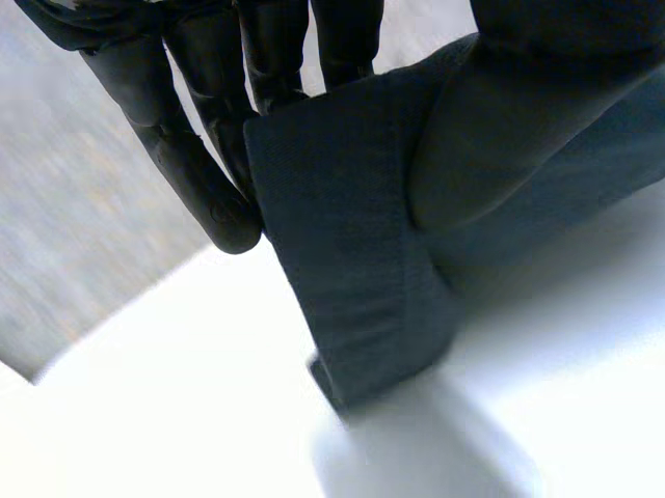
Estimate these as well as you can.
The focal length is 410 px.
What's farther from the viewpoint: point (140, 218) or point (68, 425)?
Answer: Point (140, 218)
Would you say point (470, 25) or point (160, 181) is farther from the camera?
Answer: Point (470, 25)
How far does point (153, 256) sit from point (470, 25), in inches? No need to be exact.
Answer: 27in
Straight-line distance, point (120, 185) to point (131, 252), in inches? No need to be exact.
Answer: 4in
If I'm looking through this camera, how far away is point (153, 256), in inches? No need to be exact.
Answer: 25in
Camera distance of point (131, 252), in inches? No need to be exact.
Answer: 25in
